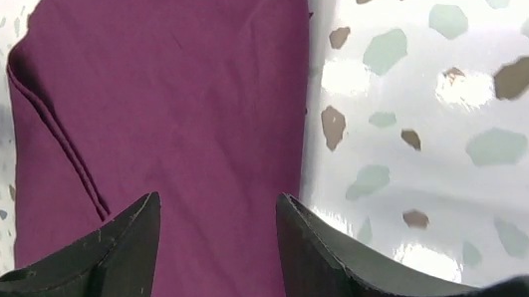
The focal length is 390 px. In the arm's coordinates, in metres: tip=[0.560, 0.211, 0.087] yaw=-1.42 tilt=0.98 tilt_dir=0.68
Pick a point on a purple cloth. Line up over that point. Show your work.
Purple cloth: at (158, 66)
Going straight down, the gripper lands at: (294, 182)
Offset right in the picture ≈ -0.094 m
Offset up in the picture ≈ 0.066 m
Picture right, in the arm's axes = (cos(yaw), sin(yaw)) = (cos(-1.42), sin(-1.42)) = (0.150, -0.989)
Picture up, in the arm's axes = (-sin(yaw), cos(yaw)) = (0.989, 0.150)
Move = offset right × picture right + offset up × picture up = -0.094 × (0.150, -0.989) + 0.066 × (0.989, 0.150) = (0.051, 0.103) m
Goal = tip + move = (0.560, 0.211) + (0.051, 0.103) = (0.611, 0.314) m
Distance to move = √(0.051² + 0.103²) = 0.115 m
Lined up to begin with (within 0.02 m)? 0.115 ≥ 0.02, so no
